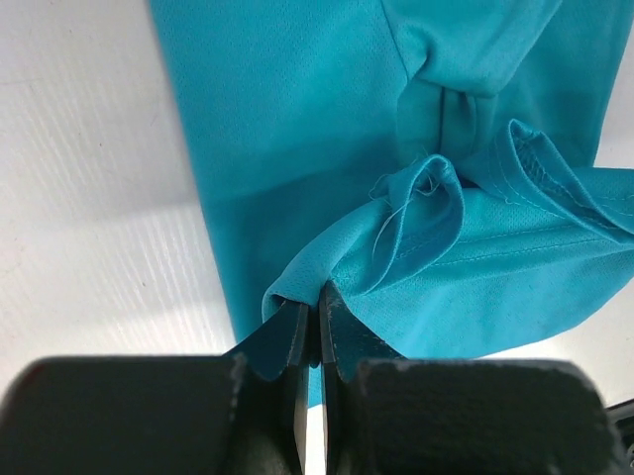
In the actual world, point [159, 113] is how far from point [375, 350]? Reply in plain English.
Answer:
distance from point [159, 113] to point [375, 350] is roughly 14.3 cm
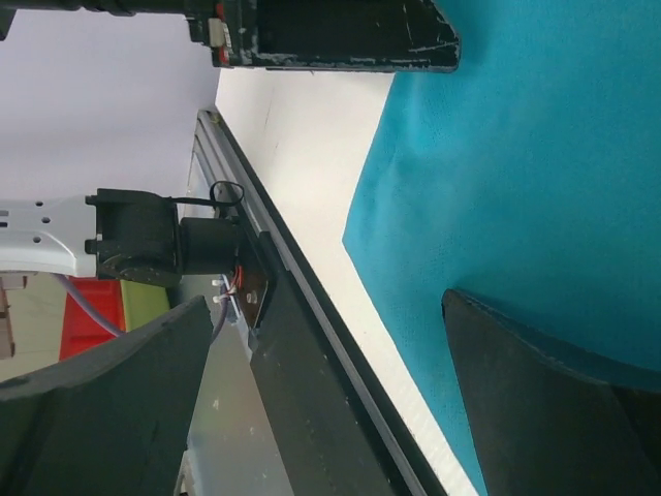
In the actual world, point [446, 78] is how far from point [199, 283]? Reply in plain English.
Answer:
distance from point [446, 78] to point [199, 283] is roughly 52.9 cm
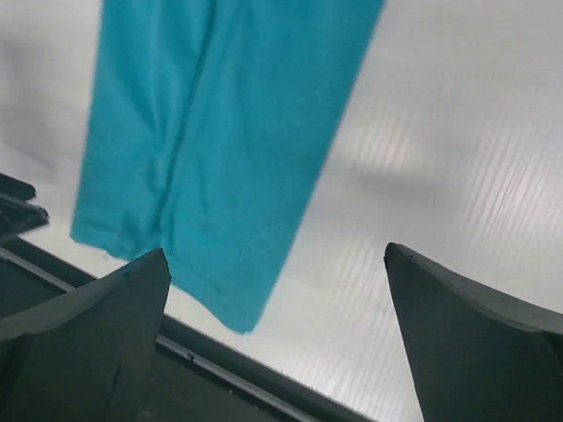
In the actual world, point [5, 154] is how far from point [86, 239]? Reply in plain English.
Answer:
distance from point [5, 154] to point [86, 239] is roughly 13.6 cm
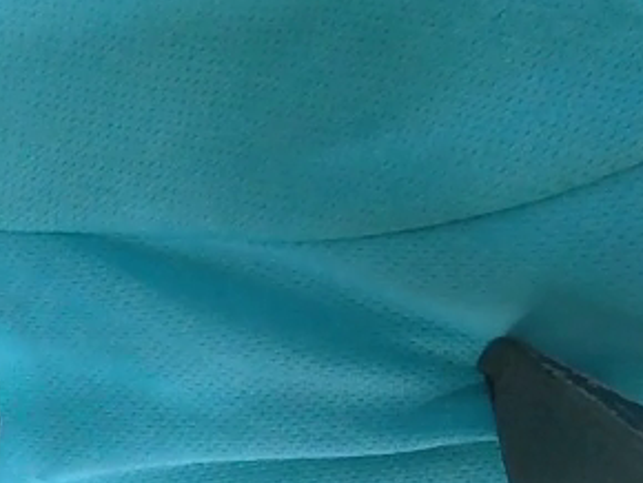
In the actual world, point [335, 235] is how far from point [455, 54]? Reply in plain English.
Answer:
distance from point [335, 235] to point [455, 54] is roughly 3.8 cm
